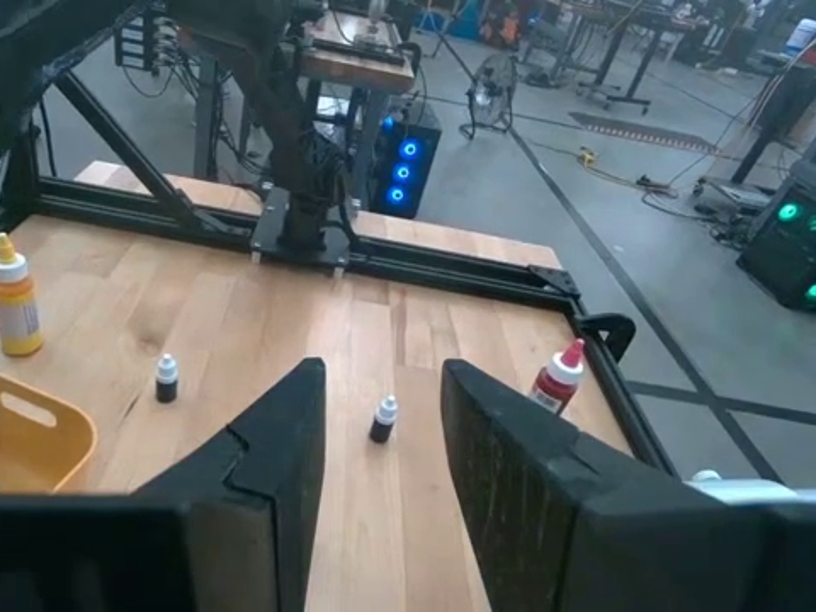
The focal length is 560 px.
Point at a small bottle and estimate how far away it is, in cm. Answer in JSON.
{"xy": [9, 269], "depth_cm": 45.8}
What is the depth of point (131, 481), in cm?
42.0
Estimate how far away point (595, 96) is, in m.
5.36
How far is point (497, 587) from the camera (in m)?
0.08
